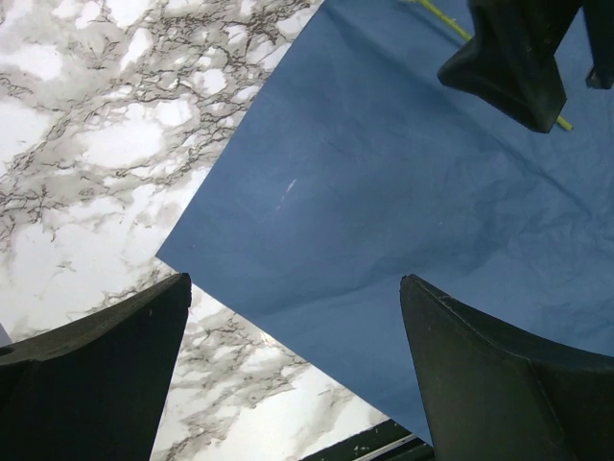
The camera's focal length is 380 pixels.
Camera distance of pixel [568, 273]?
About 34.6 cm

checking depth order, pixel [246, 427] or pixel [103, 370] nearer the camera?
Pixel [103, 370]

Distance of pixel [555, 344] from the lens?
About 8.0 cm

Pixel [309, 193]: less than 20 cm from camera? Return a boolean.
False

